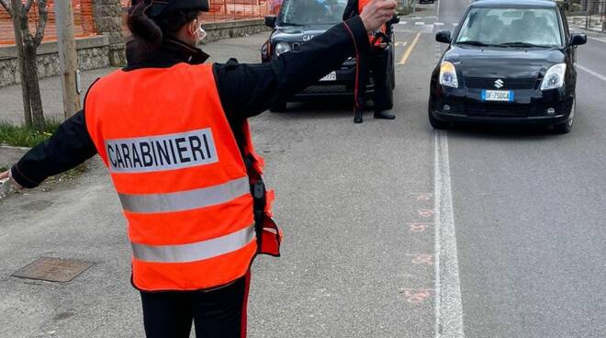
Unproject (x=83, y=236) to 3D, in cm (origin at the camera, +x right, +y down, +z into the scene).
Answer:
(-176, 54, 559)

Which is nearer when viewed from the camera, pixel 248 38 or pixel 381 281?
pixel 381 281

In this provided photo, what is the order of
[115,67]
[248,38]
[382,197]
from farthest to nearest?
[248,38] > [115,67] > [382,197]

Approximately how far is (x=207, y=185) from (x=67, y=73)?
6564 mm

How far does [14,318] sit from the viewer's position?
415 cm

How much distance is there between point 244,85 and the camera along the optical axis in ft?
6.92

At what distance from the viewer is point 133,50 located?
2182 mm

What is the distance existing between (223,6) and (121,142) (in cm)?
2602

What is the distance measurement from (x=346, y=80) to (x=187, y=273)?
8492 mm

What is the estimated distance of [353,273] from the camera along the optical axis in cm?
468

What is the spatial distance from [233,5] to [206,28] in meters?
5.68

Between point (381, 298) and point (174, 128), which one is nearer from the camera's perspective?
point (174, 128)

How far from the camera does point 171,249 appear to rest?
2213mm

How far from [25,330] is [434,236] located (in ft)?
9.67

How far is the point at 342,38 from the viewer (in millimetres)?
2172

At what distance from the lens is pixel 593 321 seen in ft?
13.0

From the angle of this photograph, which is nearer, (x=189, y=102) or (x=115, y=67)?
(x=189, y=102)

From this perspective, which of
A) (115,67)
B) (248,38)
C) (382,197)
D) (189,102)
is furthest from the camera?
(248,38)

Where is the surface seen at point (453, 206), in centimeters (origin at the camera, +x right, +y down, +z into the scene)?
(131, 32, 609)

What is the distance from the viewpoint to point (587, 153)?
804 centimetres

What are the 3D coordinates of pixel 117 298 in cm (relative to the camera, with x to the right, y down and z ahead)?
(-116, 81, 437)

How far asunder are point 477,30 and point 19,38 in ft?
19.9

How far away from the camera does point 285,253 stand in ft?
16.6
